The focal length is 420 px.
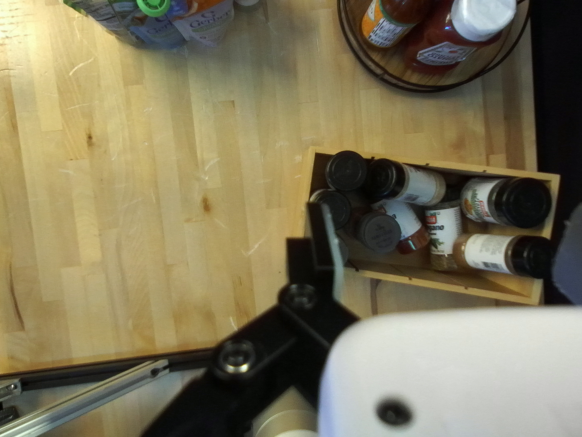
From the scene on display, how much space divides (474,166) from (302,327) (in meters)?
0.439

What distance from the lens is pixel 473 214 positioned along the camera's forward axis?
0.535 m

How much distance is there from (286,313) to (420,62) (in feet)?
1.614

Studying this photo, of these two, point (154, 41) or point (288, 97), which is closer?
point (154, 41)

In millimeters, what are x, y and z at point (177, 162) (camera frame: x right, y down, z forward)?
(-152, -75, 560)

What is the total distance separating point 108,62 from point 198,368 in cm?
42.4

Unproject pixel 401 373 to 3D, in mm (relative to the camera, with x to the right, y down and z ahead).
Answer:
(20, 29, 80)

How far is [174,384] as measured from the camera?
586 mm

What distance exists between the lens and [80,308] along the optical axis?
0.566m

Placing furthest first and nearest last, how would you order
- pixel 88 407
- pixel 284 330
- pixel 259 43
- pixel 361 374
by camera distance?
pixel 259 43 → pixel 88 407 → pixel 284 330 → pixel 361 374

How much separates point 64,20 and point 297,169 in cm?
35.7

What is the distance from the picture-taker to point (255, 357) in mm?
103

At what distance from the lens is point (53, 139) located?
0.543 meters

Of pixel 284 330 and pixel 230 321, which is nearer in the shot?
pixel 284 330

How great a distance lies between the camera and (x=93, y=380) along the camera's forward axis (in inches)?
22.13

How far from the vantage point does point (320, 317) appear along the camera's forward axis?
0.351ft

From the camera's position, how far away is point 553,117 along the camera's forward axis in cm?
77.2

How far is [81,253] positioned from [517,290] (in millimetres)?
549

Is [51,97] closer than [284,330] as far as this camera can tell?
No

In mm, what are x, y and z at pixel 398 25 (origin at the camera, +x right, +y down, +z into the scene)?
(115, -206, 455)

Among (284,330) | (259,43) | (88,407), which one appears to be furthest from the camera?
(259,43)

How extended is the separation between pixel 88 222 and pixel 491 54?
575mm

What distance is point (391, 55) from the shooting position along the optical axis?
0.541m
